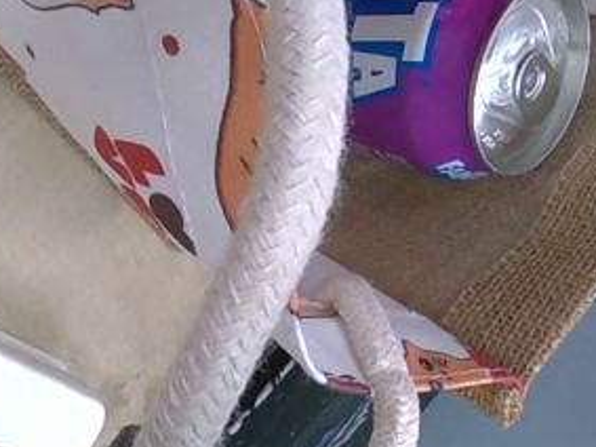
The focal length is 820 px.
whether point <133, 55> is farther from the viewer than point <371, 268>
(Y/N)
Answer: N
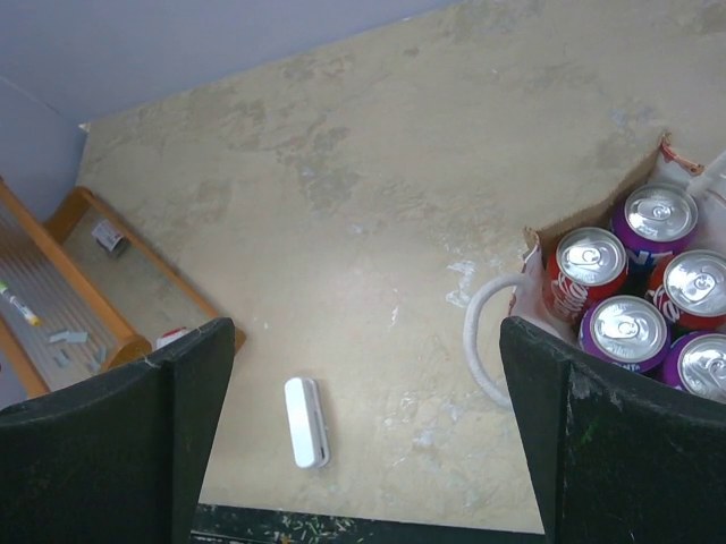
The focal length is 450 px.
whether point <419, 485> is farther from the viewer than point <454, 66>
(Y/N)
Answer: N
